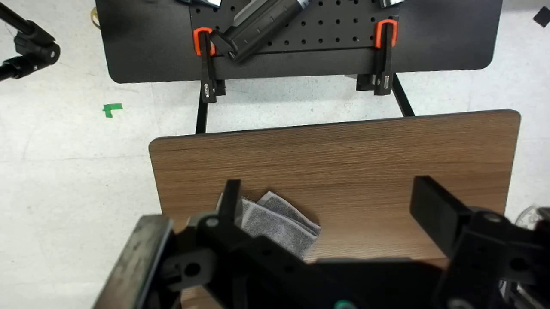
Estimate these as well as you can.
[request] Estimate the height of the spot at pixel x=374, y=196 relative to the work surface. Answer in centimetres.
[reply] approx. 0cm
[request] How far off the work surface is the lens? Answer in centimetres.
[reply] approx. 52cm
